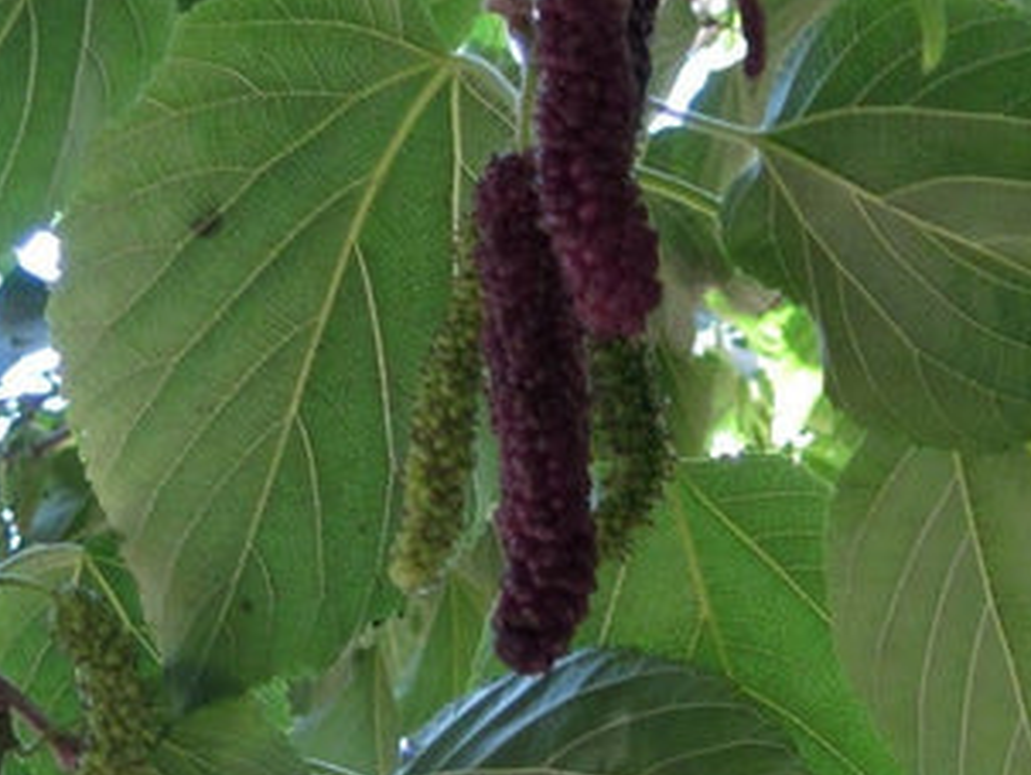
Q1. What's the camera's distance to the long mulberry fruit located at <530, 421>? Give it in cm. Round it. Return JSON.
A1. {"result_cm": 53}

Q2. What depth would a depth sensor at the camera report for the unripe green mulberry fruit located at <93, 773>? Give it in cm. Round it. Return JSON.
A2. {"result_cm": 58}

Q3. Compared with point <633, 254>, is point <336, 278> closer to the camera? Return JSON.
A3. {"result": false}

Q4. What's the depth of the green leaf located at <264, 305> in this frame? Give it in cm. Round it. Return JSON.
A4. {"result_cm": 63}

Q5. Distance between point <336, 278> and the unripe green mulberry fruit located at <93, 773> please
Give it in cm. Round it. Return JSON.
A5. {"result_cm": 10}

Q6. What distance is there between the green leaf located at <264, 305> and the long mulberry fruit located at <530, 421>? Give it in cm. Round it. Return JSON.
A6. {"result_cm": 11}

